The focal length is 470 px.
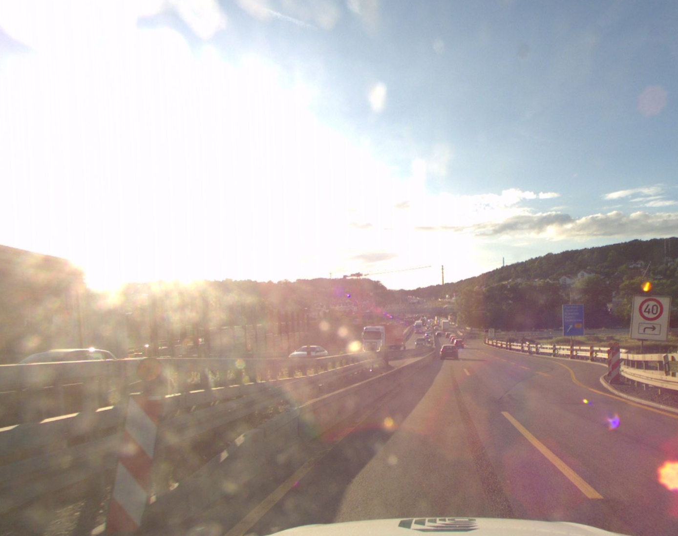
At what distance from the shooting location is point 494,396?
1320 cm

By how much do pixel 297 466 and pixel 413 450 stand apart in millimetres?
1676

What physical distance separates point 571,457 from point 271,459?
3931 millimetres

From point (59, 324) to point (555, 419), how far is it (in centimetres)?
2801

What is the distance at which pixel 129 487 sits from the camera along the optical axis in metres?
3.84

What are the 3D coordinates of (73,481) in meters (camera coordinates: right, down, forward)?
(-2.16, 1.78, 4.28)

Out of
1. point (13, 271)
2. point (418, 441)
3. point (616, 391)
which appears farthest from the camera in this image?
point (13, 271)

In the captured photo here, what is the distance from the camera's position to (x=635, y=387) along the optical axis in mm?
14187

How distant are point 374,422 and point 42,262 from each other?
23.9 metres

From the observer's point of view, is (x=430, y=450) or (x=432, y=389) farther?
(x=432, y=389)

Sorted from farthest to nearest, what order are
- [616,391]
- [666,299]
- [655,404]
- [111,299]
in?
[111,299], [666,299], [616,391], [655,404]

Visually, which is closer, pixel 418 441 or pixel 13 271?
pixel 418 441

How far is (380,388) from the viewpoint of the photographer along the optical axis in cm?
1364

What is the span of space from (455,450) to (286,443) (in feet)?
7.95

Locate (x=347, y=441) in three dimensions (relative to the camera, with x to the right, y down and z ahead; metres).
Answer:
(0.17, 2.78, 7.52)

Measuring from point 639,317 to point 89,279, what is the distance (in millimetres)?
28752

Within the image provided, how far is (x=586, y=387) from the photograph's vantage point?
15.0 metres

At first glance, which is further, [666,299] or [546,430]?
[666,299]

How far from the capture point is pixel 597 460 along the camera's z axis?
17.7 ft

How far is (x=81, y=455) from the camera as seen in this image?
439 centimetres

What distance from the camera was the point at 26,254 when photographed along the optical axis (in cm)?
2664

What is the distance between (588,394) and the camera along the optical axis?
13.1 meters

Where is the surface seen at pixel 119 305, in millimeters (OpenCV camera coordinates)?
(-13849, 2679, 34718)
